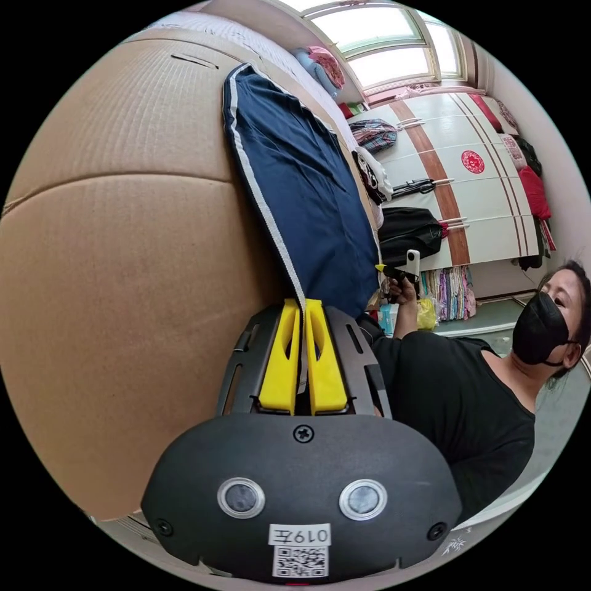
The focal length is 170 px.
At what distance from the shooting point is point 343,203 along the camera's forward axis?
507 mm

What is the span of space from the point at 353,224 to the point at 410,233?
2.06 m

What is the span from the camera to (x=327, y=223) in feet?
1.28

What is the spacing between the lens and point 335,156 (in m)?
0.57

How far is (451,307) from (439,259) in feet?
2.49

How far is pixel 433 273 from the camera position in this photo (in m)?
2.12

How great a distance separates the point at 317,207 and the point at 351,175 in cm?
55.6

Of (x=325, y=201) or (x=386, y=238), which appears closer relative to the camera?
(x=325, y=201)

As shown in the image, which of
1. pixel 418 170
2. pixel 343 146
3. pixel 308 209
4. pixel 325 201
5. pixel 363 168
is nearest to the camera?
pixel 308 209

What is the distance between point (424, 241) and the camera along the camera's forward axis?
73.96 inches

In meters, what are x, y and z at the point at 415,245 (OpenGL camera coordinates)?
(1.597, 0.743, -1.990)

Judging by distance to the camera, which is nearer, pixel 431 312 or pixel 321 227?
pixel 321 227

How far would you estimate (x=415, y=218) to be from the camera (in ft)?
6.27

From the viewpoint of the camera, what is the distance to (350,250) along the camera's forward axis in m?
0.48

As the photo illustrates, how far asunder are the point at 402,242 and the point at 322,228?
7.459 feet

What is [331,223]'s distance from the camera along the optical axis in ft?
1.35

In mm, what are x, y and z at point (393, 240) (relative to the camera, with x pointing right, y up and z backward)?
(1319, 835, -2127)

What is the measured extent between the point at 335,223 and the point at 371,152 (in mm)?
2871

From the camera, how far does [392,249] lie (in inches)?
84.88

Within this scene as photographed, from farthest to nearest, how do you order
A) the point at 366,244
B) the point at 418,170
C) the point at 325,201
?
the point at 418,170
the point at 366,244
the point at 325,201

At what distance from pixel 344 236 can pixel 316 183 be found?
167 mm

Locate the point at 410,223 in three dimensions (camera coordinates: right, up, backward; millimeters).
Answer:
(1549, 1053, -1958)
